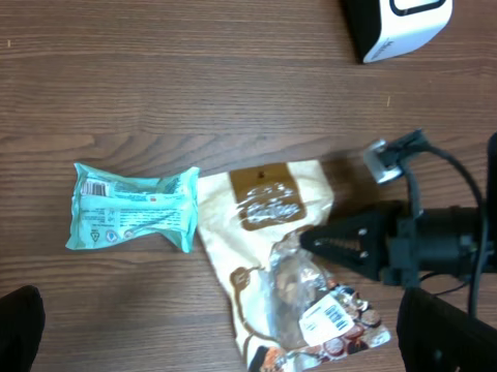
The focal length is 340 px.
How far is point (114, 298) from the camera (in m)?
0.341
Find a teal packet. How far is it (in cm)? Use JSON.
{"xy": [125, 208], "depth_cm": 32.0}
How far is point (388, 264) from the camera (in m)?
0.296
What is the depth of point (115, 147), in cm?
35.3
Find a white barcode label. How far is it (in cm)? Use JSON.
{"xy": [325, 320], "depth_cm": 36.6}
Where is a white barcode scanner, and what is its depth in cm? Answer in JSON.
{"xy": [395, 25], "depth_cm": 34.7}
